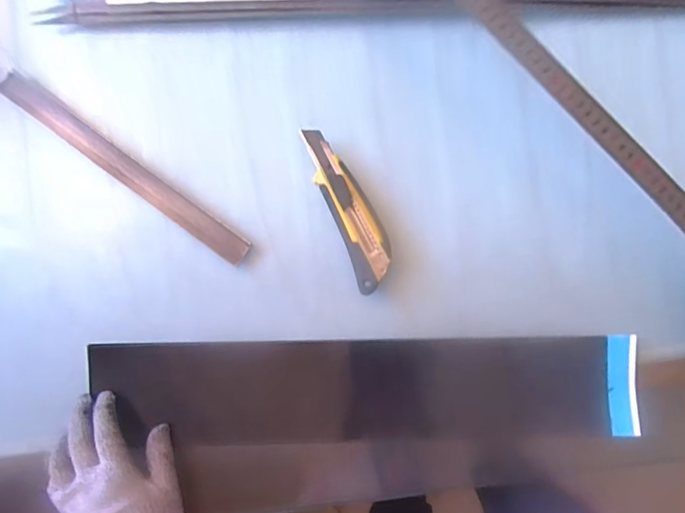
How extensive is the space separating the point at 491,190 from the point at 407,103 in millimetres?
123

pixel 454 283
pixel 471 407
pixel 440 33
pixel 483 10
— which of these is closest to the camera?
pixel 483 10

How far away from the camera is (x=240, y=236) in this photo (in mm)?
507

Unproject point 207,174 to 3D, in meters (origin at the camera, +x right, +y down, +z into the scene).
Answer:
(-0.137, -0.080, 0.559)

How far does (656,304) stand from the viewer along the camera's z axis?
18.66 inches

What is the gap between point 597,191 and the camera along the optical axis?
49.1cm

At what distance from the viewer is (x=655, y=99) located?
50.8cm

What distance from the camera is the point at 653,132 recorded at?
19.87 inches

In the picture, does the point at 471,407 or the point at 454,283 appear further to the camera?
the point at 471,407

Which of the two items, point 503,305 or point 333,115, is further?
point 333,115

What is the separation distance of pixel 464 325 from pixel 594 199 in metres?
0.177

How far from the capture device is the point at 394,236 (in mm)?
502

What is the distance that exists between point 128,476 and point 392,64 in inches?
18.42

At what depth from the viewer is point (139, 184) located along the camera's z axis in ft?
1.731

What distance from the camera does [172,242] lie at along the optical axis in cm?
52.2

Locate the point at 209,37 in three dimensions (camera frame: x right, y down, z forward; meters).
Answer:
(-0.135, -0.222, 0.580)

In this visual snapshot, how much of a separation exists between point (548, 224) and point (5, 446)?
1.984 ft

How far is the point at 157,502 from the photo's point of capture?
440 mm

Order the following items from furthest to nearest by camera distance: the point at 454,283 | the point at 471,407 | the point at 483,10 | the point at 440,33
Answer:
the point at 471,407
the point at 440,33
the point at 454,283
the point at 483,10

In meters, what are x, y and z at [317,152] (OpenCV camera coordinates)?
(-0.021, -0.096, 0.510)

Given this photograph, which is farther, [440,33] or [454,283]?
[440,33]

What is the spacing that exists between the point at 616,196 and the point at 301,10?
370 mm

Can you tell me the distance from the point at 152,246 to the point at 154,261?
15mm
